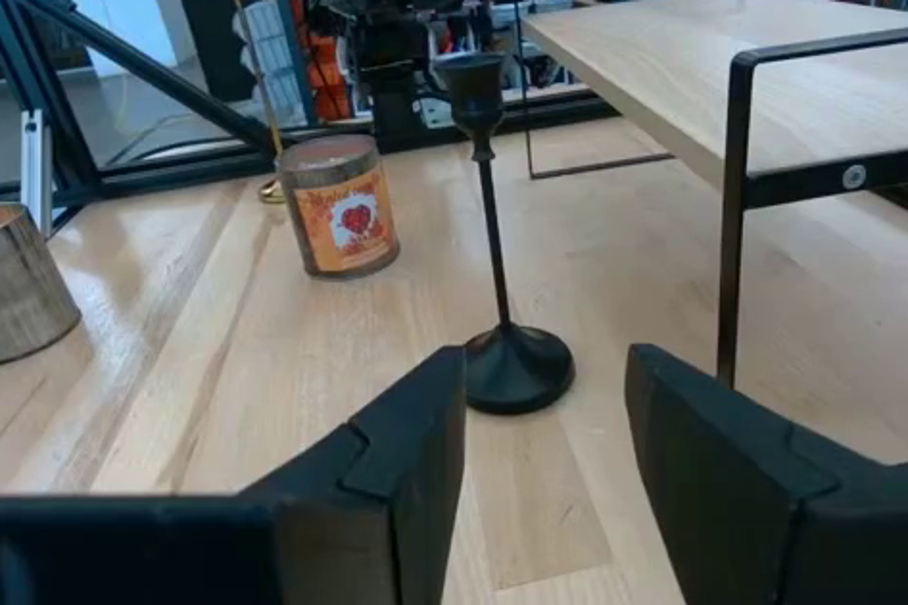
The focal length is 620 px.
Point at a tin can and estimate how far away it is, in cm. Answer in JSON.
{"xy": [334, 183], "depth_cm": 42.7}
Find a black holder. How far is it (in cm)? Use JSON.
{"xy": [517, 358], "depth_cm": 32.4}
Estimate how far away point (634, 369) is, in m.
0.100
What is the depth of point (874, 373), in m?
0.307
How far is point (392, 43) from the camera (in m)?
0.653
